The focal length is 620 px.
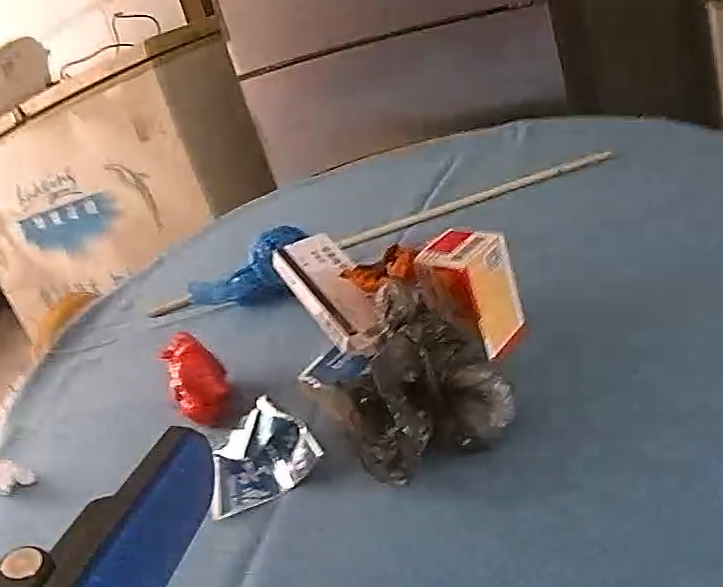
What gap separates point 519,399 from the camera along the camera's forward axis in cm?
39.0

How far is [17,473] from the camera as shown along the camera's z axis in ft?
1.61

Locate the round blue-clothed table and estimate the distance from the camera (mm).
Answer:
(606, 347), 399 mm

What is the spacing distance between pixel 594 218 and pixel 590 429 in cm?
27.4

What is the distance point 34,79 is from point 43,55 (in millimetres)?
104

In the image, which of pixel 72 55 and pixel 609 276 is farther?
pixel 72 55

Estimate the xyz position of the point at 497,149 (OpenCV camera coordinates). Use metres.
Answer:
(0.178, -0.192, 0.791)

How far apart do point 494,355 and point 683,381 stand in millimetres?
134

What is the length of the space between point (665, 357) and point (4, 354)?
297.2 centimetres

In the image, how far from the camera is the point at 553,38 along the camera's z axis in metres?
0.84

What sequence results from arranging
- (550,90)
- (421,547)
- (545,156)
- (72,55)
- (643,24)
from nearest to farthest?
(421,547) < (545,156) < (550,90) < (643,24) < (72,55)

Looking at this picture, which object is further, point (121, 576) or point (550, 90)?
point (550, 90)

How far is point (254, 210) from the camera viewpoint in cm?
91.0

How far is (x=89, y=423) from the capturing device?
0.55 meters

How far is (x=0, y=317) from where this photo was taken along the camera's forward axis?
307.7 centimetres

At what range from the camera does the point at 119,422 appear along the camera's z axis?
532 millimetres

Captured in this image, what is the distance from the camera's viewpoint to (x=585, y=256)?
1.649 ft

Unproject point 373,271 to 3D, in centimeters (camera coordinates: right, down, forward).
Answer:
(0.8, -1.5, 42.6)
